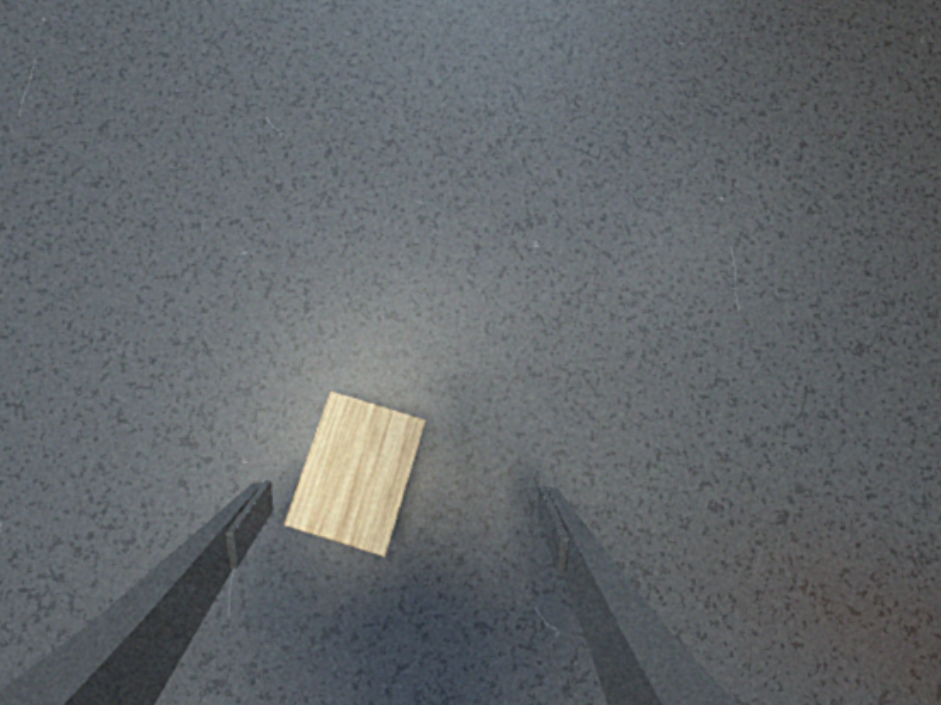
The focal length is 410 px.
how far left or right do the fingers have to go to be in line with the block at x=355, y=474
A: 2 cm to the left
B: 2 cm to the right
A
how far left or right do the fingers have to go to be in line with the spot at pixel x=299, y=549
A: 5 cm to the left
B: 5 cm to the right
A
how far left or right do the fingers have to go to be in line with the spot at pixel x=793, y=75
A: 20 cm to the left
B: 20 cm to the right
B
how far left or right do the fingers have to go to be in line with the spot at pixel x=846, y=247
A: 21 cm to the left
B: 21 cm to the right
B
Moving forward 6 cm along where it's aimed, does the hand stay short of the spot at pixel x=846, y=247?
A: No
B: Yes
B
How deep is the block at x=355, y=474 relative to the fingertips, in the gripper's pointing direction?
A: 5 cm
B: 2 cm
B
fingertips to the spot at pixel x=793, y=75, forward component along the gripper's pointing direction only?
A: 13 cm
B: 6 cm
A
